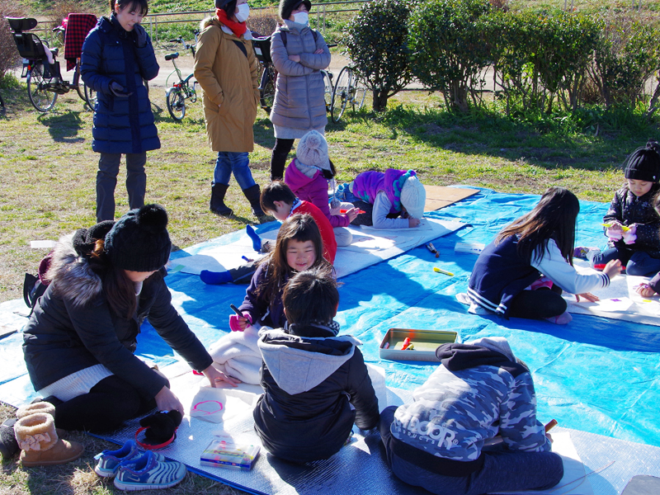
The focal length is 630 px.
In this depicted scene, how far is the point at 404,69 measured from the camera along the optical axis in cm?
985

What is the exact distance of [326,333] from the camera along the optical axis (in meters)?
2.09

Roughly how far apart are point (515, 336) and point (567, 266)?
45 centimetres

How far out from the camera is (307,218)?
3.01 metres

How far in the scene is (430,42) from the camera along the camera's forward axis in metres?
9.12

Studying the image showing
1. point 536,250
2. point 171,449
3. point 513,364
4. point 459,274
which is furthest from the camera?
point 459,274

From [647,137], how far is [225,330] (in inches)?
265

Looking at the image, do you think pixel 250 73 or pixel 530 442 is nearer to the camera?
pixel 530 442

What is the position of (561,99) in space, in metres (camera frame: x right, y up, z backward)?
(3.24, 2.07, -8.81)

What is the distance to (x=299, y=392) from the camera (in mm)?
2074

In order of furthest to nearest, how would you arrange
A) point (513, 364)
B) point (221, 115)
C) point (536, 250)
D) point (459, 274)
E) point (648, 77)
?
point (648, 77) → point (221, 115) → point (459, 274) → point (536, 250) → point (513, 364)

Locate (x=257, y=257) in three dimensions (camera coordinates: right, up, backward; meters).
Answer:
(-0.49, -0.07, -4.27)

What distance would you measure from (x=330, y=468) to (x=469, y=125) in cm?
761

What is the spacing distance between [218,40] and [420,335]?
10.4 ft

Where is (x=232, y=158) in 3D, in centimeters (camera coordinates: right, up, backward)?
(-84, 76, -541)

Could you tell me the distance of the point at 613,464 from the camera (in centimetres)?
221

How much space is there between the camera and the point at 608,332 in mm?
3310

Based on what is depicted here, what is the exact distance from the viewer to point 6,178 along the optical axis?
22.1 ft

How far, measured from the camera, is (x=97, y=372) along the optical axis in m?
2.43

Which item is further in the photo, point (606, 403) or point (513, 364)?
point (606, 403)

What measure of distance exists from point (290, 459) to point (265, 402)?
0.21m

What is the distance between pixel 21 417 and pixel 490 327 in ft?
7.46

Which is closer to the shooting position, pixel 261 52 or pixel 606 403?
pixel 606 403
